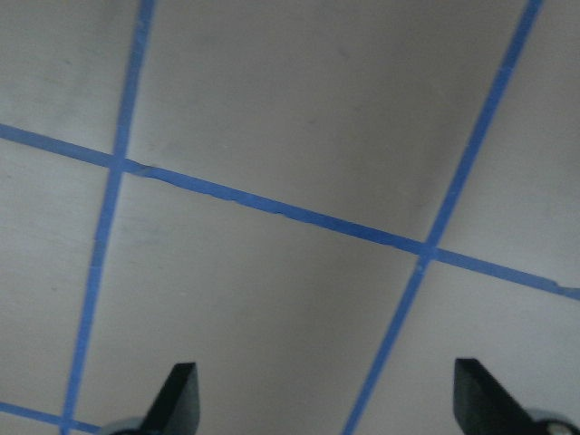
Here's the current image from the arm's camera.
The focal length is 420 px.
What is the depth separation between the point at x=272, y=56 and the point at x=449, y=374, the farther of the two?
7.2 centimetres
From where the camera stands, is the point at x=523, y=154 or the point at x=42, y=360 closer?
the point at x=523, y=154
The point at x=117, y=275 and the point at x=288, y=14: which one is nearer to the camera?
the point at x=288, y=14
I'd like the distance from the camera to the point at x=243, y=82.
28.3 centimetres
Find the real distance, not the image one, between the point at x=42, y=360 and the point at x=272, y=56.
30.6 centimetres
I need the actual distance from the point at x=288, y=14 to the point at x=243, y=82, not the on-screen one.
5.2 centimetres
